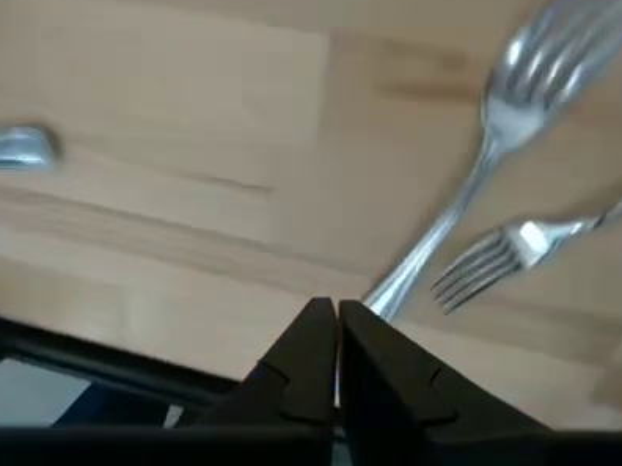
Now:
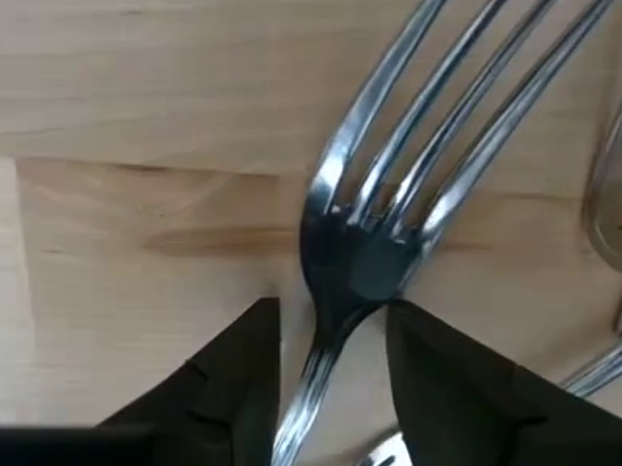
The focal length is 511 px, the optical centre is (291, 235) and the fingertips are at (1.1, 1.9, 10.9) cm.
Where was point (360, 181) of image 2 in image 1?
[525, 63]
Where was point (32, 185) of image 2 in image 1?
[336, 52]
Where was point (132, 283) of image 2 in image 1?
[378, 114]
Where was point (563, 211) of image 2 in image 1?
out of view
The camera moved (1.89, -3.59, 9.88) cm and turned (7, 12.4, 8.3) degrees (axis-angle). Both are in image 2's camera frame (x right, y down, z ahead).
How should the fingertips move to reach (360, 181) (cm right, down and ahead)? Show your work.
In image 1: (525, 63)
Lens distortion: small
With the camera's turn undone = (525, 63) rotated by (-7, -12.4, -8.3) degrees = (377, 118)
Disparity in y = 118 - 181 = -63 px
Pixels from centre = 118 - 235 = -117 px
Depth = (focal length * move down - pixels from centre * move ahead) / disparity = (511 * (-3.59) - (-117) * 9.88) / (-63) = (-1834.49 - (-1155.96)) / (-63) = -678.53 / (-63) = 10.8 cm
Right of the camera = (x - centre x) * depth / focal length = (360 - 291) * 10.8 / 511 = 1.5 cm
Down from the camera = (y - centre y) * depth / focal length = (181 - 235) * 10.8 / 511 = -1.1 cm
From the fingertips = (right, down, depth) - fingertips = (1.5, -1.1, 10.8) - (1.1, 1.9, 10.9) = (0.4, -3.0, -0.1) cm
Between the fingers? no
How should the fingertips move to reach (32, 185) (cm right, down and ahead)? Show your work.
In image 1: (336, 52)
Lens distortion: small
With the camera's turn undone = (336, 52) rotated by (-7, -12.4, -8.3) degrees = (204, 122)
Disparity in x = 204 - 32 = 172 px
Pixels from centre = 204 - 291 = -87 px
Depth = (focal length * move right - pixels from centre * move ahead) / disparity = (511 * 1.89 - (-87) * 9.88) / 172 = (965.79 - (-859.56)) / 172 = 1825.35 / 172 = 10.6 cm
Right of the camera = (x - centre x) * depth / focal length = (32 - 291) * 10.6 / 511 = -5.4 cm
Down from the camera = (y - centre y) * depth / focal length = (185 - 235) * 10.6 / 511 = -1.0 cm
From the fingertips = (right, down, depth) - fingertips = (-5.4, -1.0, 10.6) - (1.1, 1.9, 10.9) = (-6.5, -2.9, -0.3) cm
Between the fingers? no
